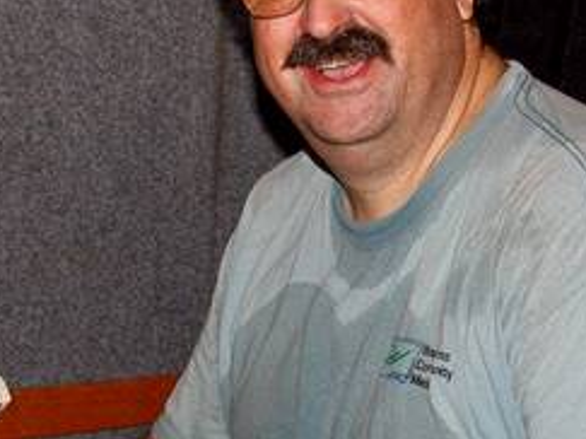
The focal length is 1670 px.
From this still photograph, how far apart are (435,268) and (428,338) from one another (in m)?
0.07

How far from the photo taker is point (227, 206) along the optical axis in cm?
229

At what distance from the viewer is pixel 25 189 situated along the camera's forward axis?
2.03 m

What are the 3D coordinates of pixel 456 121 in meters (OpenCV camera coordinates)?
(0.15, -0.09, 1.52)

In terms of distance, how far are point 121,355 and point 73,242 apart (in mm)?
181

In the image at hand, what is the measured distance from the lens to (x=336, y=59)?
4.91 feet

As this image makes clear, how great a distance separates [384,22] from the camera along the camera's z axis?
58.6 inches

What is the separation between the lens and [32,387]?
6.81ft

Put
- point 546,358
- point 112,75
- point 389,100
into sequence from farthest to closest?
point 112,75
point 389,100
point 546,358

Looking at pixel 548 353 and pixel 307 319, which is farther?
pixel 307 319

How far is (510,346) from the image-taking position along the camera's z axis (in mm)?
1302

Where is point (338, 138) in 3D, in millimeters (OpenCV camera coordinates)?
(41, -72, 1494)

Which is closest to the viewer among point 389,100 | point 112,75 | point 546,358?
point 546,358

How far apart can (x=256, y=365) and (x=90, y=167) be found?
0.62m

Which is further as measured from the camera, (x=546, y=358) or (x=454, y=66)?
(x=454, y=66)

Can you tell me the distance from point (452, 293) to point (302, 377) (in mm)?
191

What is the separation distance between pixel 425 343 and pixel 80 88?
0.84 m

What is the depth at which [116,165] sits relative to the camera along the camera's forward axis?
214cm

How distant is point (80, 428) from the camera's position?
2.13 m

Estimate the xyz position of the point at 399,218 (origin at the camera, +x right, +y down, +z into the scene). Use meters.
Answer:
(0.09, 0.00, 1.46)

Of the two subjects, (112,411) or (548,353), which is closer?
(548,353)

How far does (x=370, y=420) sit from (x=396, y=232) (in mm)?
170

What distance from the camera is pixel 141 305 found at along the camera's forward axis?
2.21 metres
